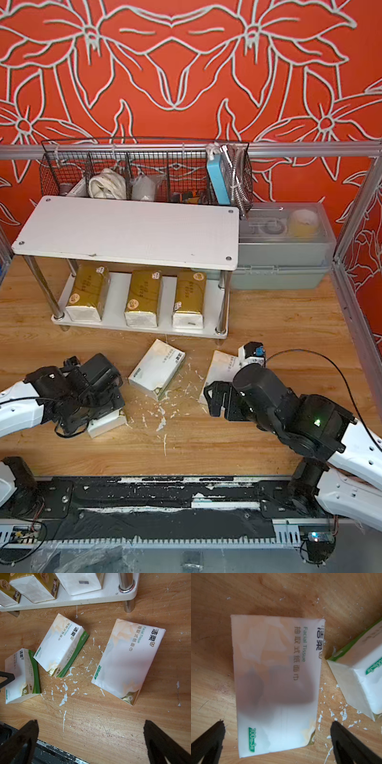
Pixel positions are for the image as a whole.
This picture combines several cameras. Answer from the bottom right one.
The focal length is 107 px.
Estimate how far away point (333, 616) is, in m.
0.16
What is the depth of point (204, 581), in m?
0.12
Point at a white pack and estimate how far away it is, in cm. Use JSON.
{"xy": [276, 680], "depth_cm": 9.8}
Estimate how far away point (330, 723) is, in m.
0.19
